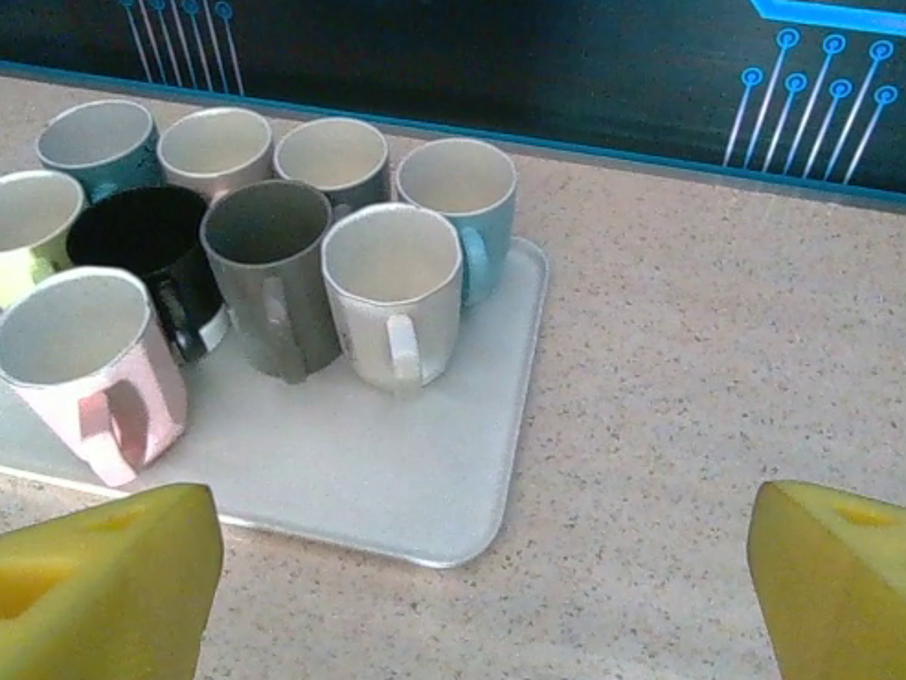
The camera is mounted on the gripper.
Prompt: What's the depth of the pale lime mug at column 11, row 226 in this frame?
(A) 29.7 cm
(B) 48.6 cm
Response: (B)

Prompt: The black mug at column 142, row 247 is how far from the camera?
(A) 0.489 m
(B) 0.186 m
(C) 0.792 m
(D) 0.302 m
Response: (A)

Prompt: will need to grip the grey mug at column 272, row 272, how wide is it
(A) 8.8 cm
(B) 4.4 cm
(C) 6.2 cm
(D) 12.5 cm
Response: (C)

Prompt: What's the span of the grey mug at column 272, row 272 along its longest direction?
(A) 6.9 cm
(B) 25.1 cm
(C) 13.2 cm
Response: (C)

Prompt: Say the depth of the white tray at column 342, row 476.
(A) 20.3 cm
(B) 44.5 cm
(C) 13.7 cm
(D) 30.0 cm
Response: (B)

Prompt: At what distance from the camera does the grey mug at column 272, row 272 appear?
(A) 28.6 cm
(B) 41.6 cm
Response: (B)

